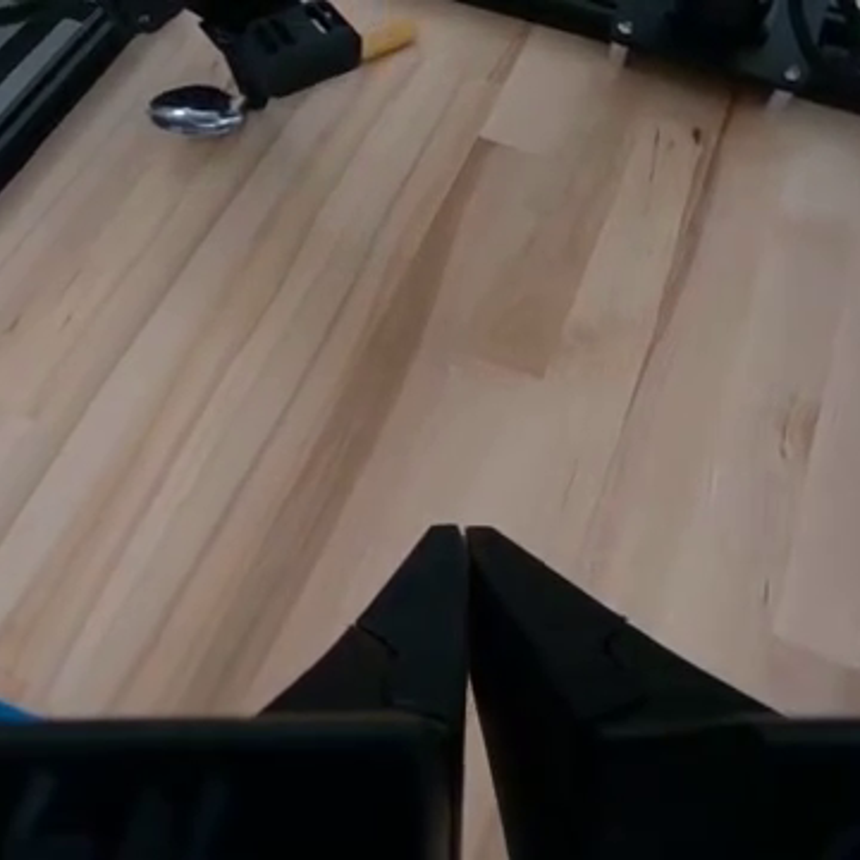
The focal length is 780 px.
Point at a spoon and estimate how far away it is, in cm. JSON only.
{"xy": [192, 111], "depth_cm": 47.0}
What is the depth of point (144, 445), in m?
0.390
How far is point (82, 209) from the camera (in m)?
0.458
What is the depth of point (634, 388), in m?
0.405
